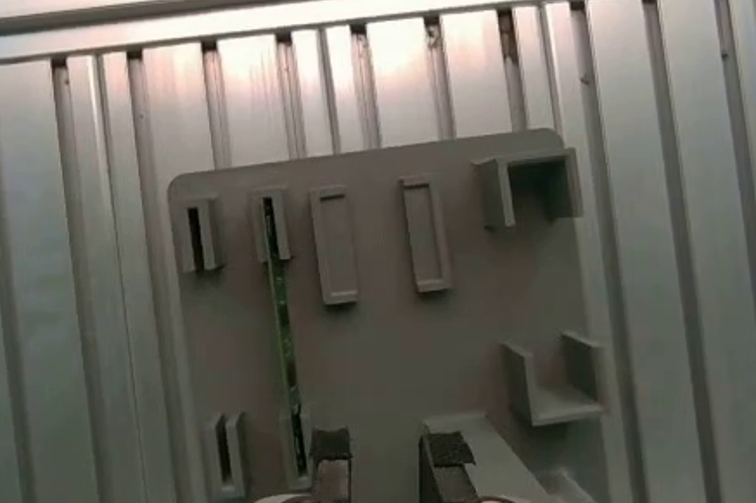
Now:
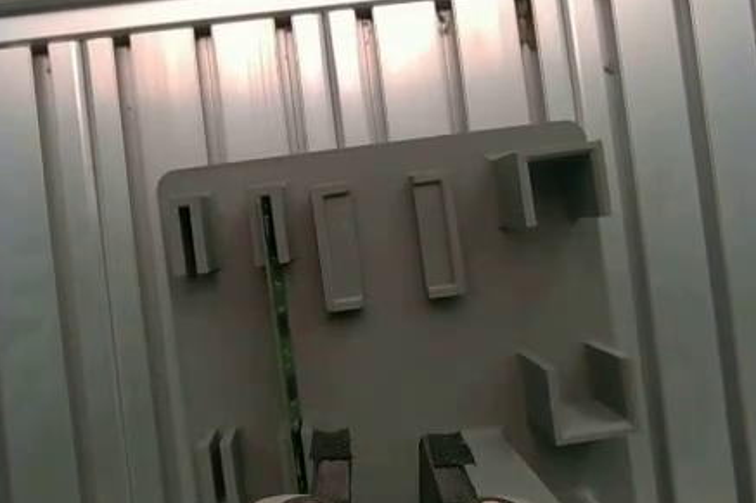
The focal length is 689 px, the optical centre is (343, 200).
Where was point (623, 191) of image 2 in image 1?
[598, 193]
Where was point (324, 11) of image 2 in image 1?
[321, 27]
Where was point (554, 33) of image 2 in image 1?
[534, 47]
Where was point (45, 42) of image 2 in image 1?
[64, 56]
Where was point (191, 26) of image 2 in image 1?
[198, 41]
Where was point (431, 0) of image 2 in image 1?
[420, 17]
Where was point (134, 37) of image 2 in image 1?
[145, 51]
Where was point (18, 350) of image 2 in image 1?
[39, 340]
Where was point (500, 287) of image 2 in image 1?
[484, 282]
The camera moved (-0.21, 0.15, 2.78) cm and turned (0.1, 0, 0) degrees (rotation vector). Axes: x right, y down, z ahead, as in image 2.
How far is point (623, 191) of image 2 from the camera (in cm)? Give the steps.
Same point in image 1: (598, 193)
Lens distortion: small
Corrected for the turn = (598, 193) rotated by (-0.1, 0, 0) degrees = (598, 194)
Parallax in x = 598 - 623 = -25 px
Pixels from centre = 598 - 343 = 255 px
Depth = (focal length · move right - pixels from centre · move ahead) / parallax = (689 · (-0.21) - 255 · 2.78) / (-25) = (-144.69 - 708.9) / (-25) = -853.59 / (-25) = 34.1 cm
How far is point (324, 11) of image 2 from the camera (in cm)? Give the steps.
Same point in image 1: (321, 27)
Lens distortion: small
Corrected for the turn = (321, 27) rotated by (-0.1, 0, 0) degrees = (321, 28)
Parallax in y = 28 - 11 = 17 px
Pixels from centre = 28 - 200 = -172 px
Depth = (focal length · move down - pixels from centre · move ahead) / parallax = (689 · 0.15 - (-172) · 2.78) / 17 = (103.35 - (-478.16)) / 17 = 581.51 / 17 = 34.2 cm
